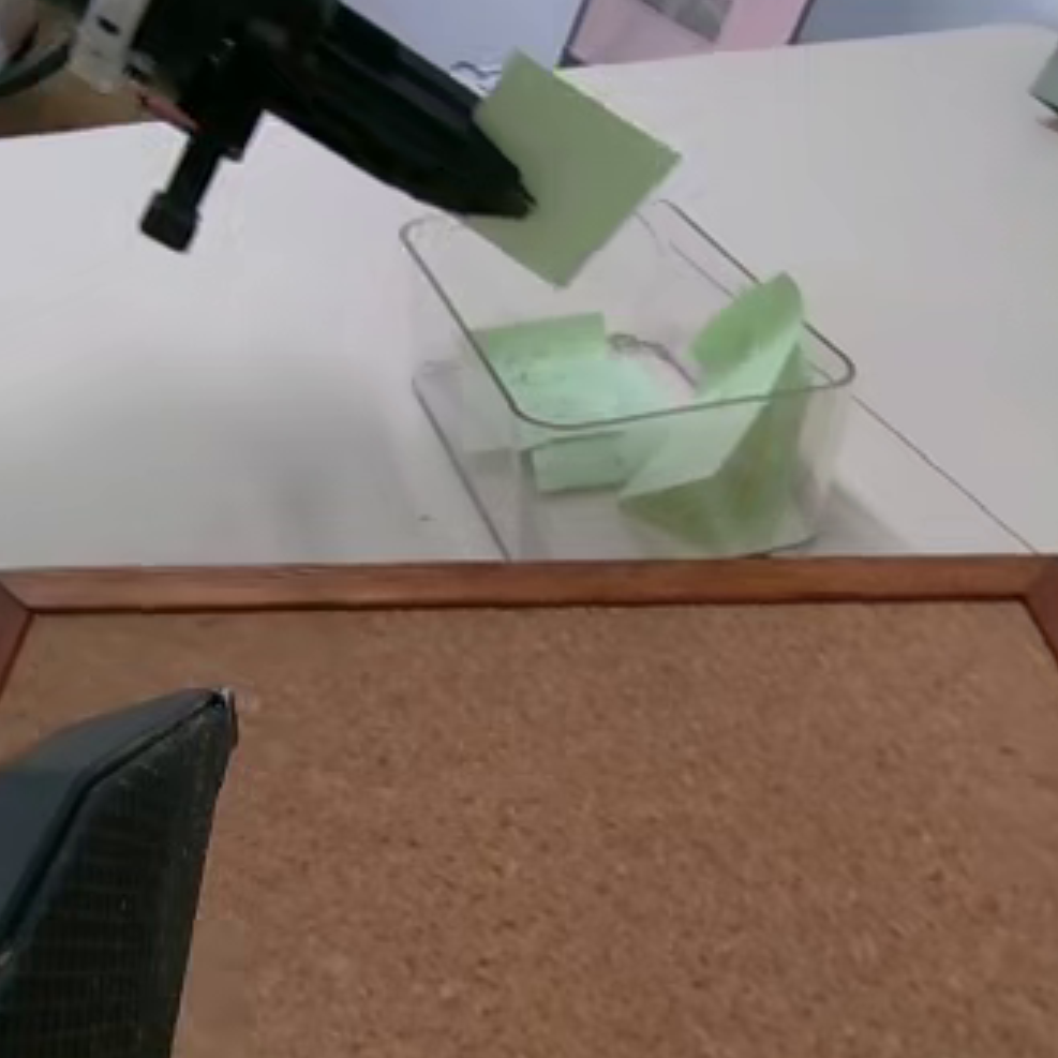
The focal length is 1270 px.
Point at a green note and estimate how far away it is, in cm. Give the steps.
Position in the image: (593, 162)
Opposite edges: (501, 250), (600, 103)
Size in the image = √((600 - 501)² + (250 - 103)²) = 177 px
Physical size ≈ 4.8 cm
Distance from the camera = focal length × physical size / size in the image = 1270 × 4.8 / 177 = 34.4 cm
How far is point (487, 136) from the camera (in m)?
0.329
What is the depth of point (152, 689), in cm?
29.9
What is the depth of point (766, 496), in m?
0.358
